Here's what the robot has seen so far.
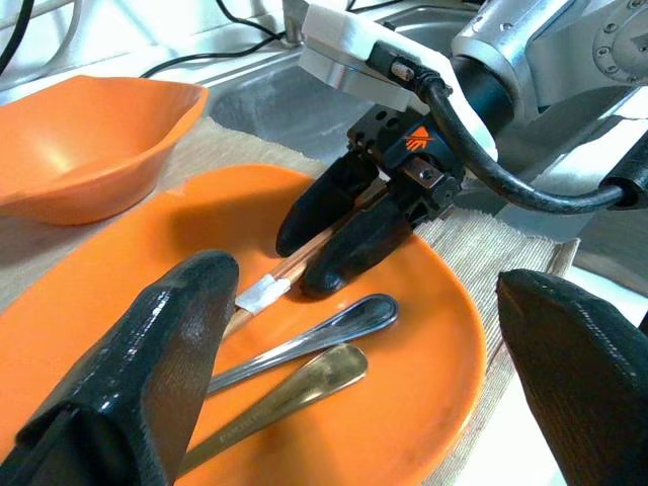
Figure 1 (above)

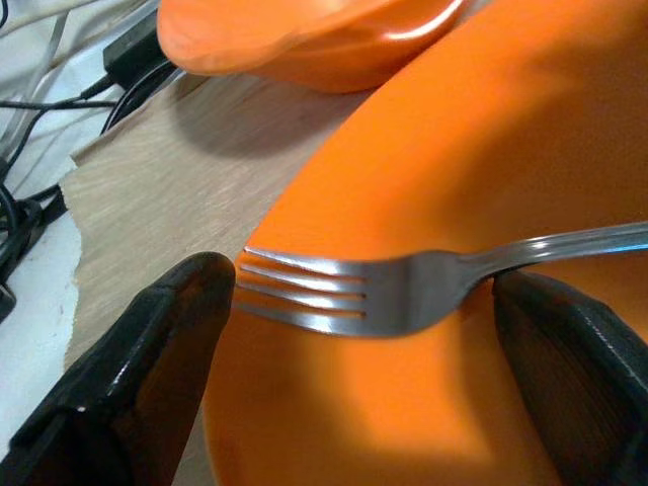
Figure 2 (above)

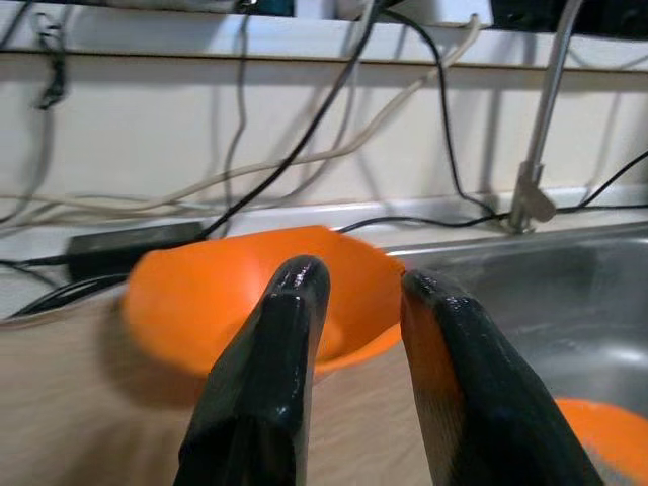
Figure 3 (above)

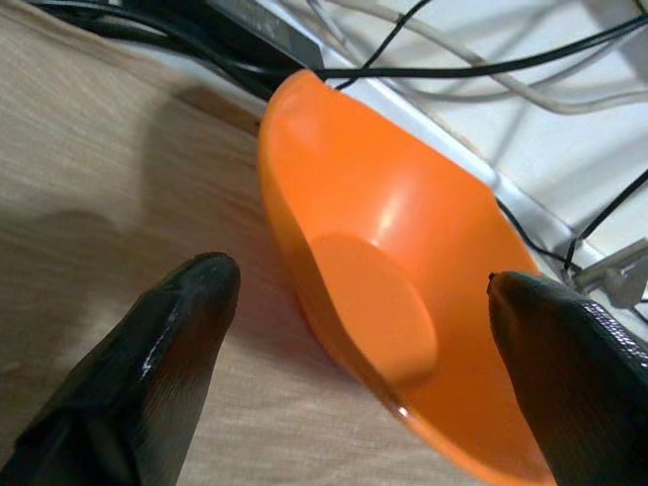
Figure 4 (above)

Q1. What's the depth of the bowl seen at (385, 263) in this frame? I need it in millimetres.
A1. 232

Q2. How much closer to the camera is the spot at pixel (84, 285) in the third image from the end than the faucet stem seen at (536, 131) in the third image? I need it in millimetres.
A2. 274

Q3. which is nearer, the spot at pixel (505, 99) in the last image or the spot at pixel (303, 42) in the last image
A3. spot at pixel (303, 42) in the last image

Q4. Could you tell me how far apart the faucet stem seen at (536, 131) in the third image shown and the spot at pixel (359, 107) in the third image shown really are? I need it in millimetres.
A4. 211

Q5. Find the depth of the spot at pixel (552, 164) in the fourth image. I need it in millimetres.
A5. 405

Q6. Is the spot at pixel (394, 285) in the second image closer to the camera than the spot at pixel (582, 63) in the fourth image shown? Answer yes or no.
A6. Yes.

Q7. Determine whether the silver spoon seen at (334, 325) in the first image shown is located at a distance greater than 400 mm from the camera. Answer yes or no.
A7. No.

